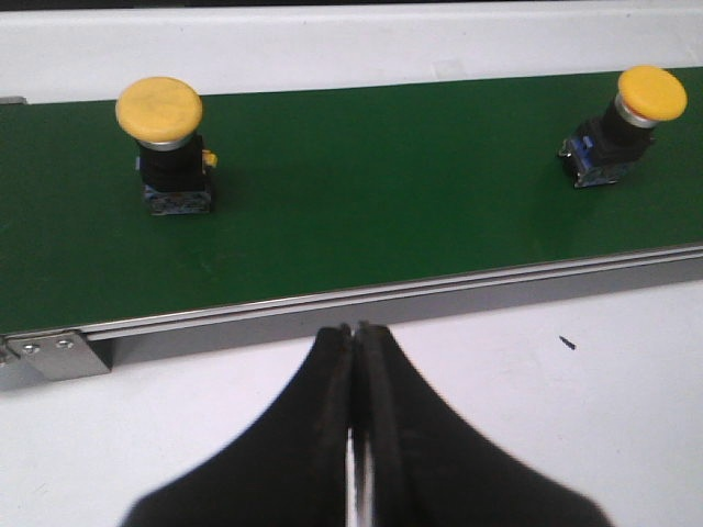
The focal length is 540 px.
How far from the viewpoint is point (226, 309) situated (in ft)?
0.938

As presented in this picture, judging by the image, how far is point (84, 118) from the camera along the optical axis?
330mm

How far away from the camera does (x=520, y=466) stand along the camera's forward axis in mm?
68

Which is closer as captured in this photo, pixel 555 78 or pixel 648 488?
pixel 648 488

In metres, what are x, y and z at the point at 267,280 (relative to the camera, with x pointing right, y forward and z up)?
(-0.046, 0.294, -0.023)

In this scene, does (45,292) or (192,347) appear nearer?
(45,292)

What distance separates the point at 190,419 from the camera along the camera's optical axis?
319mm

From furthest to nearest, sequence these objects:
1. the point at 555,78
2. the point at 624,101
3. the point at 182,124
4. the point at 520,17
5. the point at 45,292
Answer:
1. the point at 520,17
2. the point at 555,78
3. the point at 624,101
4. the point at 45,292
5. the point at 182,124

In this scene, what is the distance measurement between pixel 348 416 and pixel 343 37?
446 millimetres

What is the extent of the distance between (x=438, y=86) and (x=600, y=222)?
0.142 metres

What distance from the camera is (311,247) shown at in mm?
308

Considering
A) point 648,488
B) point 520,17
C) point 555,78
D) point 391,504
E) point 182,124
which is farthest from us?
point 520,17

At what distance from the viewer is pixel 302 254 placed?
305 mm

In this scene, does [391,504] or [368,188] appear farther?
[368,188]

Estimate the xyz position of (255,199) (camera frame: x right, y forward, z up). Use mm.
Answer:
(-58, 319, 24)

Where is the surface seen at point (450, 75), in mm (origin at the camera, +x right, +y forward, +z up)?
(89, 486, 147)

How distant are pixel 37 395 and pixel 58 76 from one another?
0.824ft

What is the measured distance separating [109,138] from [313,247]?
0.461 ft

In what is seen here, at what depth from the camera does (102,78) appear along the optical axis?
43.3cm

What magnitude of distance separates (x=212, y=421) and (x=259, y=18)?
351 mm

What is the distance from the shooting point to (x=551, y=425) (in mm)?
346

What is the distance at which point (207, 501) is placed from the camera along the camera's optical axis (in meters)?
0.059

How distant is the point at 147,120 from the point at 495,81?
25.3cm
